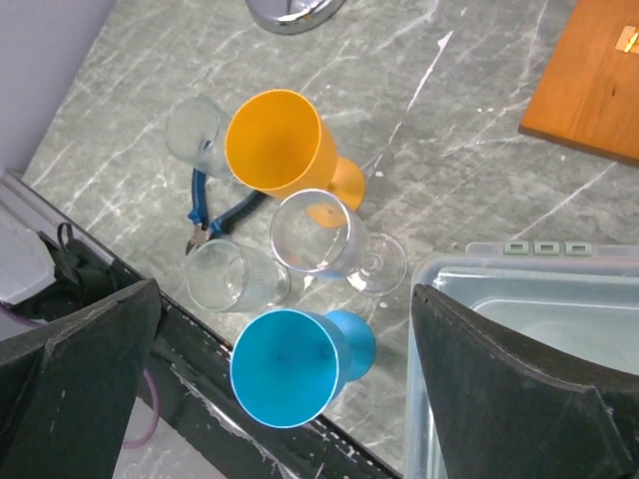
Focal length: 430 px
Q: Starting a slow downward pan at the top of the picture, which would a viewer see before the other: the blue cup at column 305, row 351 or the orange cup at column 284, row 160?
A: the orange cup
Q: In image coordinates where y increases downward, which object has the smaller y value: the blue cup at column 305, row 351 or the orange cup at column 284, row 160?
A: the orange cup
